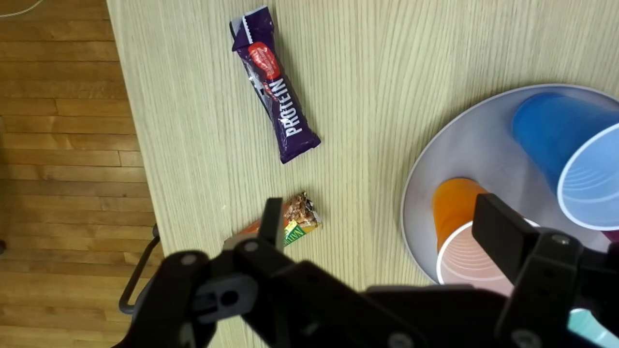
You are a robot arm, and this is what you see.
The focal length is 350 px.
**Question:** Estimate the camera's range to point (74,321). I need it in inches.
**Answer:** Point (74,321) sits about 62.4in away.

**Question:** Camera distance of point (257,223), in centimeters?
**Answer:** Around 41.8cm.

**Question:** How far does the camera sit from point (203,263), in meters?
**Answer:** 0.107m, roughly.

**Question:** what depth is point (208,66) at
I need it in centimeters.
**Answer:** It's roughly 36.9cm from the lens.

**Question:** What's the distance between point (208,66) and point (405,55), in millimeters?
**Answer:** I'd say 201mm.

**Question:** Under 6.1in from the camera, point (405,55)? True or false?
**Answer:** false

